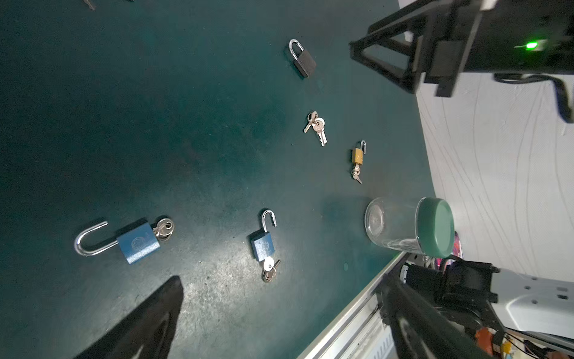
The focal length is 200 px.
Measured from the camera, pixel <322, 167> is 0.325 m away.
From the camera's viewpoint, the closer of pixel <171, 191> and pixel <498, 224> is pixel <171, 191>.
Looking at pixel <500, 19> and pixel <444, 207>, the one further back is pixel <444, 207>.
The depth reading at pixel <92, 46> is 0.164 m.
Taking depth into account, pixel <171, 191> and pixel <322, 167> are 0.214 m apart.
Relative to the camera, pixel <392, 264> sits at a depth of 0.432 m.
